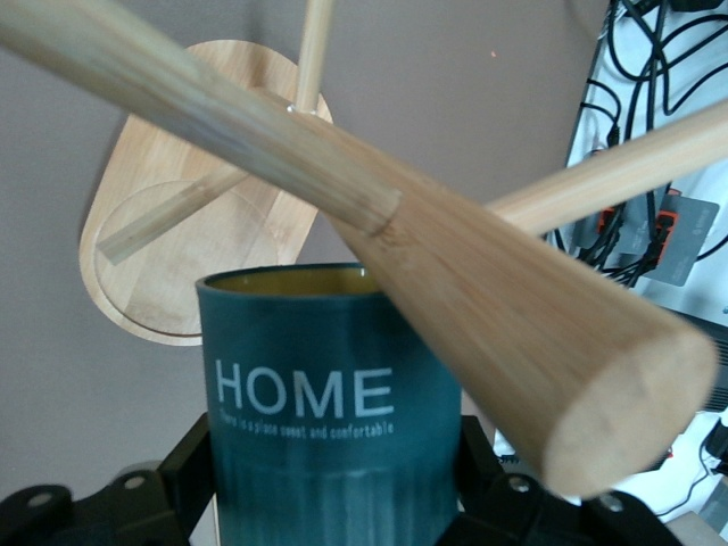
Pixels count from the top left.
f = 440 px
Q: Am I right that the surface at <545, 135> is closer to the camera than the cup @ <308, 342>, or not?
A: No
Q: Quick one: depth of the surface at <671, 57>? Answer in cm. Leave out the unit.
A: 40.2
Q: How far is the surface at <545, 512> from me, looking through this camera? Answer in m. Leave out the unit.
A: 0.101
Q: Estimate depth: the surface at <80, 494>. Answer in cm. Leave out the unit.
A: 37.3
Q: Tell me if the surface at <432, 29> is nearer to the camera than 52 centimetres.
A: Yes
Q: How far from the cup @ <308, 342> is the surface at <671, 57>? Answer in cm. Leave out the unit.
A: 47.5
